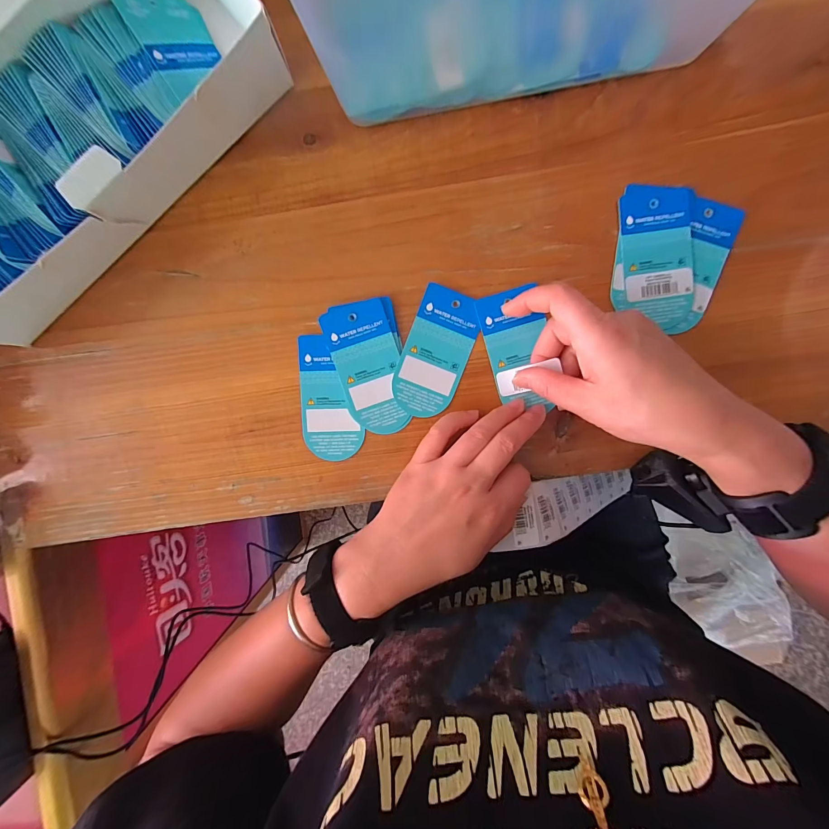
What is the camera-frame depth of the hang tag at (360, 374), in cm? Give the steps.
Edge pixels: (349, 303), (396, 433)
Real size across the view ≈ 10.1 cm
Size in the image = √((396 - 349)² + (433 - 303)²) = 138 px
Focal length ≈ 360 px
Distance = focal length · real size / size in the image = 360 · 10.1 / 138 = 26.3 cm
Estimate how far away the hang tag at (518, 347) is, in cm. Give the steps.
Edge pixels: (516, 287), (549, 412)
Real size across the view ≈ 9.3 cm
Size in the image = √((549 - 516)² + (412 - 287)²) = 129 px
Distance = focal length · real size / size in the image = 360 · 9.3 / 129 = 26.0 cm
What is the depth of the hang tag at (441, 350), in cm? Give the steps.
Edge pixels: (459, 293), (411, 415)
Real size across the view ≈ 9.6 cm
Size in the image = √((459 - 411)² + (415 - 293)²) = 131 px
Distance = focal length · real size / size in the image = 360 · 9.6 / 131 = 26.4 cm
